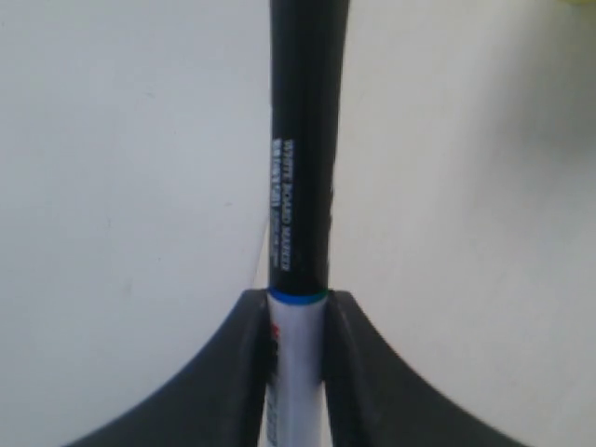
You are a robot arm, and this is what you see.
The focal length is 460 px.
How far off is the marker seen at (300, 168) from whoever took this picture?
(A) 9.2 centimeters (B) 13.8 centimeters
(A) 9.2 centimeters
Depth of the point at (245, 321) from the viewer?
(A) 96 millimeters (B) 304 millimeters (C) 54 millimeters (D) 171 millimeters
(A) 96 millimeters
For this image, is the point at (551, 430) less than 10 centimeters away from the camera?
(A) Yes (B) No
(B) No
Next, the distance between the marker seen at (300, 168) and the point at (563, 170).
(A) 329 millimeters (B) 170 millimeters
(B) 170 millimeters
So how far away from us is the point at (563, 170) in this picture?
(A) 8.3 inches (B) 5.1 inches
(A) 8.3 inches
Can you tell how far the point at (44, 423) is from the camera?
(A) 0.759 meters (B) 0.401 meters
(B) 0.401 meters
